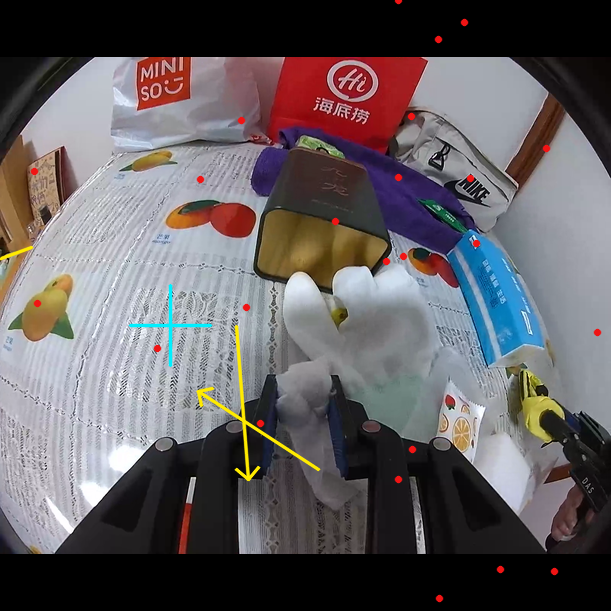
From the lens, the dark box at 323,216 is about 0.119 meters away.
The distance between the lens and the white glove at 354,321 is 0.135 meters.
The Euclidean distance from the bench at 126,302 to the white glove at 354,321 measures 0.152 meters.
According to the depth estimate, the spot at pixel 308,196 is 0.126 meters from the camera.
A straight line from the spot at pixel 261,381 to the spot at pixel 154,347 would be 0.068 meters long.
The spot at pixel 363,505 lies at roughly 0.104 meters from the camera.
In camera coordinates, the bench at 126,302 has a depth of 0.127 meters.
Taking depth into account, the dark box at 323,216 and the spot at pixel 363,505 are 0.168 meters apart.
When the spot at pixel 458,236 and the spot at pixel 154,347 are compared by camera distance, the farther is the spot at pixel 458,236.
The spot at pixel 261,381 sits 0.129 meters from the camera.
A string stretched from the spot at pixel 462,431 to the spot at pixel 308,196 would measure 0.188 meters.
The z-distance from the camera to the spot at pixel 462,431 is 0.125 meters.
